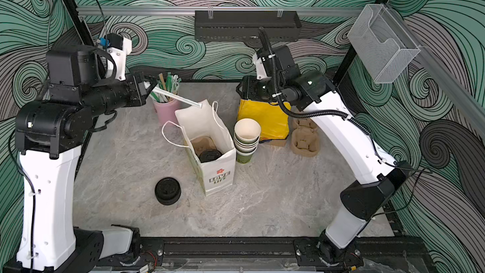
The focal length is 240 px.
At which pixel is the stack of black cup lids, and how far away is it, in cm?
(168, 190), 83.4 cm
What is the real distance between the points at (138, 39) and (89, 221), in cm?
74.7
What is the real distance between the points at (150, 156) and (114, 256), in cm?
36.0
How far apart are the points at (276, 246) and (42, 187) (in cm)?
71.1
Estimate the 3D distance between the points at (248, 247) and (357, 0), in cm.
99.5
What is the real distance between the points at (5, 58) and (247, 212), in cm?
86.9
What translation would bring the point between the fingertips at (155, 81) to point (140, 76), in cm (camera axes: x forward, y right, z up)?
-9.8, -0.8, 0.1
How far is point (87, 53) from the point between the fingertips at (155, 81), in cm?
20.1
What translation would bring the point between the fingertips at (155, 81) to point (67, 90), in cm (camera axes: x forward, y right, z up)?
-19.9, -9.1, -3.0
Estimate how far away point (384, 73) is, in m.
0.813
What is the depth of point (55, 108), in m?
0.339
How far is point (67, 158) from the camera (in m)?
0.348
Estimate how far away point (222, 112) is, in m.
1.115
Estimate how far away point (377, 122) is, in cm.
98.6
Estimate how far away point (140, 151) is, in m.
0.980
